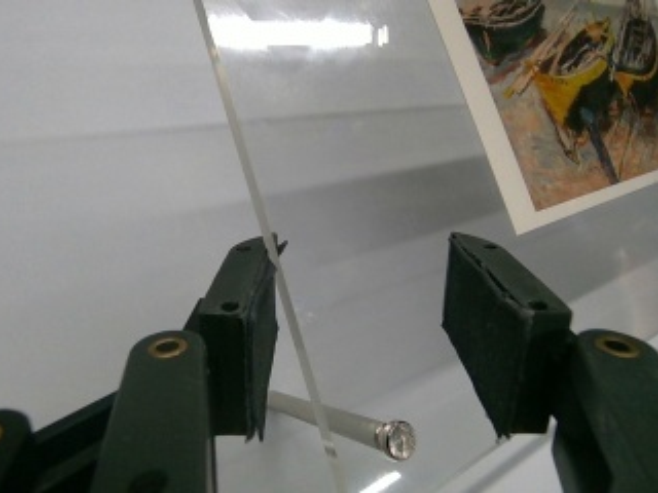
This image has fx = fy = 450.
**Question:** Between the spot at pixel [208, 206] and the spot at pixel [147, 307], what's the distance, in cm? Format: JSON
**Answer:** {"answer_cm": 5.9}

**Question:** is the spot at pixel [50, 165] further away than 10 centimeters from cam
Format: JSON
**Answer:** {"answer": true}

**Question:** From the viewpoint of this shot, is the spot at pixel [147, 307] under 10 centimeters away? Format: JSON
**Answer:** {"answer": false}

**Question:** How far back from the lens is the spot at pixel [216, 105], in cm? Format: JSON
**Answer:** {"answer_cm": 25.7}

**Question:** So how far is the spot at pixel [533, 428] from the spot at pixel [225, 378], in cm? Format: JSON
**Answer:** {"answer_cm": 5.2}

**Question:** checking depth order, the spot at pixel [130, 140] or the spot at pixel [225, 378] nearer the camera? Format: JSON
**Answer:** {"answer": "spot at pixel [225, 378]"}

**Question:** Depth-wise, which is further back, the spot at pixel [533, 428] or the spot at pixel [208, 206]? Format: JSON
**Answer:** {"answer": "spot at pixel [208, 206]"}

